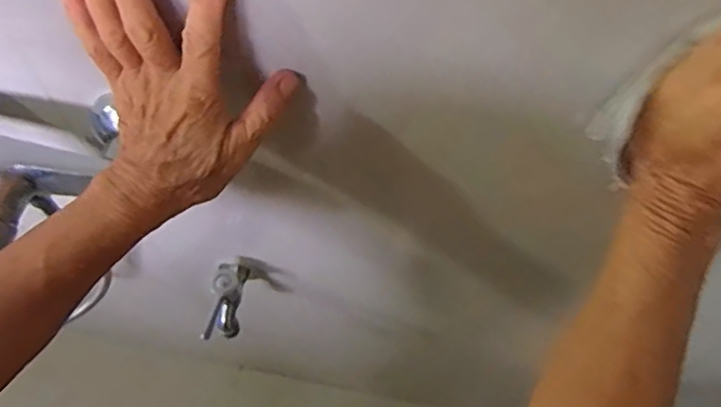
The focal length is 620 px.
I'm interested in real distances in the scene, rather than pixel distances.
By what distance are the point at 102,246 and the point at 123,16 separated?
0.421 feet

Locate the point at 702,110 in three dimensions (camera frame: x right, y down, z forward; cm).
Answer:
(13.6, -3.7, 24.6)

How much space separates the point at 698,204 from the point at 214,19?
0.786 feet

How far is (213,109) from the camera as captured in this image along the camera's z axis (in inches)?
13.39

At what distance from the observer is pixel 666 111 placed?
25.8cm

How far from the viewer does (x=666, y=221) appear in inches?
11.10

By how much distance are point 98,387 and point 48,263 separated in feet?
3.031

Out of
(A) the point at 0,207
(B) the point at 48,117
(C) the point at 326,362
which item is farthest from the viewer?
(C) the point at 326,362

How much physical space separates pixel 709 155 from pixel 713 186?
22 mm

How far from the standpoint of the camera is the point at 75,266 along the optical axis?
1.131ft

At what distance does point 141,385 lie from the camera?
116.1 cm

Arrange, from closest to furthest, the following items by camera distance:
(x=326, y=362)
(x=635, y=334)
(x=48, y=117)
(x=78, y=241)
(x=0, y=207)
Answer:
(x=635, y=334)
(x=78, y=241)
(x=0, y=207)
(x=48, y=117)
(x=326, y=362)

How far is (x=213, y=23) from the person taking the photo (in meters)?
0.301

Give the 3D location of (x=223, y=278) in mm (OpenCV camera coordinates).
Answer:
(-138, 75, 621)

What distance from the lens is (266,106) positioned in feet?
1.143

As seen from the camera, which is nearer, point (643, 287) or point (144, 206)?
point (643, 287)

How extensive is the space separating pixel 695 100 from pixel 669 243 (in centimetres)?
7.1

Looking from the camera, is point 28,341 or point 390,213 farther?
point 390,213

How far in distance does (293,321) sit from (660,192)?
940mm

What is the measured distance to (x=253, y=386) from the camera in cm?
115.9

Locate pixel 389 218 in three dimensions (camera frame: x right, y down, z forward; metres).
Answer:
(0.023, 0.012, 0.497)

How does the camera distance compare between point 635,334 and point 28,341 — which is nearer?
point 635,334

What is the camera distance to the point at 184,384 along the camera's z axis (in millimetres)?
1169
